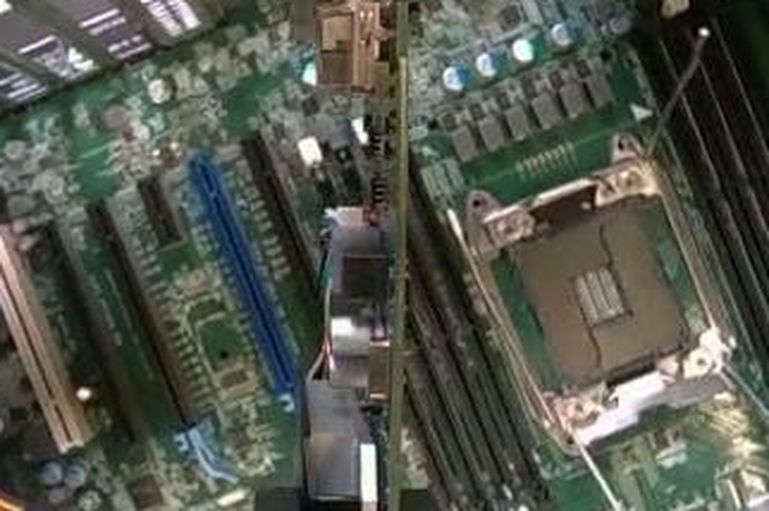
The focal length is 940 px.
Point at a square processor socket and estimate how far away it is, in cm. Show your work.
Pixel: (605, 304)
Edge pixels: (581, 220), (637, 370)
Size in the image = sqrt((637 - 581)^2 + (370 - 220)^2) = 160 px
True size ≈ 5.7 cm
Distance = focal length * true size / size in the image = 940 * 5.7 / 160 = 33.5 cm
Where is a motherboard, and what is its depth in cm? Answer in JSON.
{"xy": [653, 392], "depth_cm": 33.1}
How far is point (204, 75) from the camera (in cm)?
34.6
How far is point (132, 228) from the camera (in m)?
0.349
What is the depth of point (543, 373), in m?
0.339
